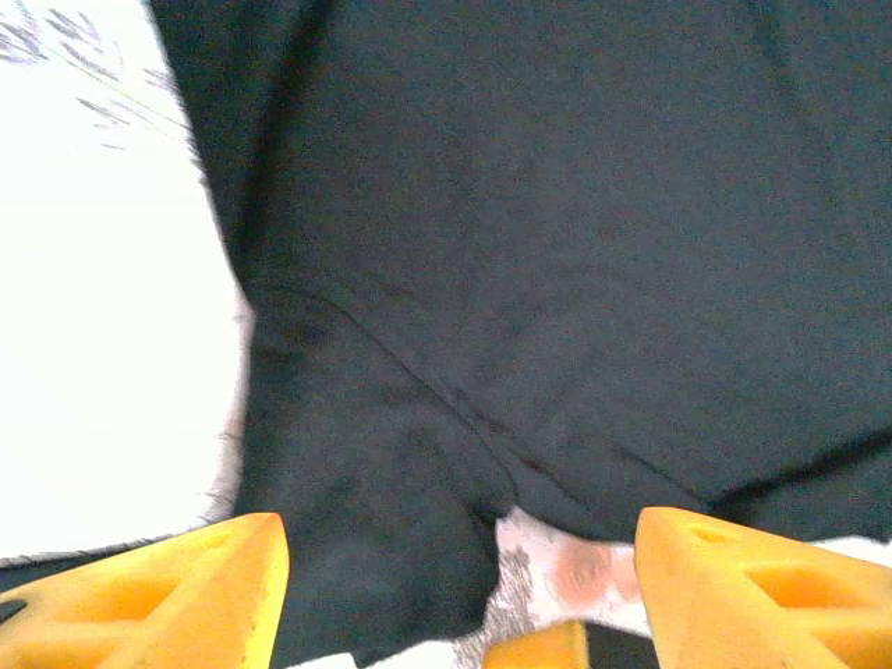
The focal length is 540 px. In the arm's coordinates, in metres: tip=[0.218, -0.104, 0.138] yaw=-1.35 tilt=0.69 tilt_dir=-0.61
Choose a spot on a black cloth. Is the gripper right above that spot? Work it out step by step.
Black cloth: at (559, 250)
Spot straight below the gripper: (285, 429)
Error right in the image ≈ 0.133 m
Error up in the image ≈ 0.074 m
Image right, in the arm's axes = (cos(yaw), sin(yaw)) = (cos(-1.35), sin(-1.35)) = (0.219, -0.976)
Image up, in the arm's axes = (-sin(yaw), cos(yaw)) = (0.976, 0.219)
Move = error right × image right + error up × image up = 0.133 × (0.219, -0.976) + 0.074 × (0.976, 0.219) = (0.101, -0.114) m
Goal = tip + move = (0.218, -0.104) + (0.101, -0.114) = (0.319, -0.218) m
Length of the move = √(0.101² + (-0.114)²) = 0.152 m
Lined up (within 0.02 m)? 0.152 ≥ 0.02, so no
